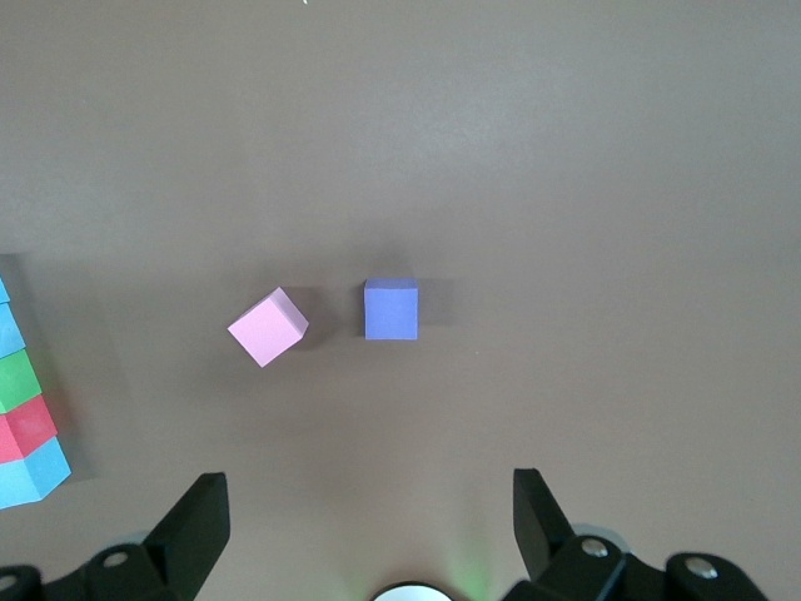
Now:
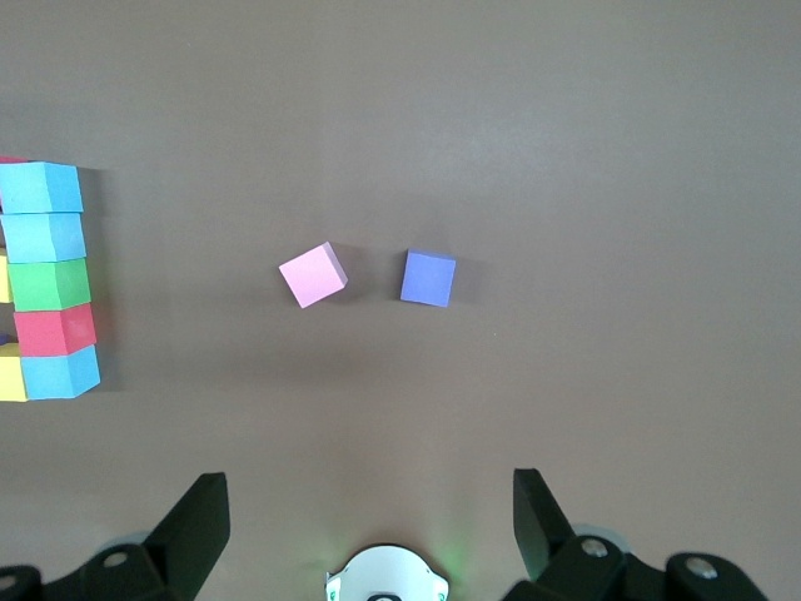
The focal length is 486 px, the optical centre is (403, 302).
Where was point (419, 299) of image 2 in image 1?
[385, 336]
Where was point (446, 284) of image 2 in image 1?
[411, 315]
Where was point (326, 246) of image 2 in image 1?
[276, 294]
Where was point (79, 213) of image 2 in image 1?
[7, 303]
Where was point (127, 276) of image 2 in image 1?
[74, 359]
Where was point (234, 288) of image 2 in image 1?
[190, 353]
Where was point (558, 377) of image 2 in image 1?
[553, 385]
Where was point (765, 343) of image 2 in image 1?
[770, 312]
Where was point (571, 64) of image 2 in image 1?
[508, 47]
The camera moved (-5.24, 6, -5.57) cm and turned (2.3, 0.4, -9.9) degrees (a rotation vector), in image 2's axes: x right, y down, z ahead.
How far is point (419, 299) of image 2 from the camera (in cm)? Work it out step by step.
Match in image 1: (385, 336)
Lens distortion: small
Corrected for the turn = (385, 336) rotated by (-2.3, -0.4, 9.9) degrees = (374, 352)
Parallax in y = 352 − 299 = 53 px
Pixels from centre = 352 − 302 = 50 px
Depth = (focal length × move down − pixels from centre × move ahead) ÷ parallax = (486 × 6 − 50 × (-5.57)) ÷ 53 = (2916 − (-278.5)) ÷ 53 = 3194.5 ÷ 53 = 60.3 cm
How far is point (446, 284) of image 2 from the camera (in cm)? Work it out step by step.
Match in image 1: (411, 315)
Lens distortion: small
Corrected for the turn = (411, 315) rotated by (-2.3, -0.4, 9.9) degrees = (404, 335)
Parallax in y = 335 − 284 = 51 px
Pixels from centre = 335 − 302 = 33 px
Depth = (focal length × move down − pixels from centre × move ahead) ÷ parallax = (486 × 6 − 33 × (-5.57)) ÷ 51 = (2916 − (-183.81)) ÷ 51 = 3099.81 ÷ 51 = 60.8 cm
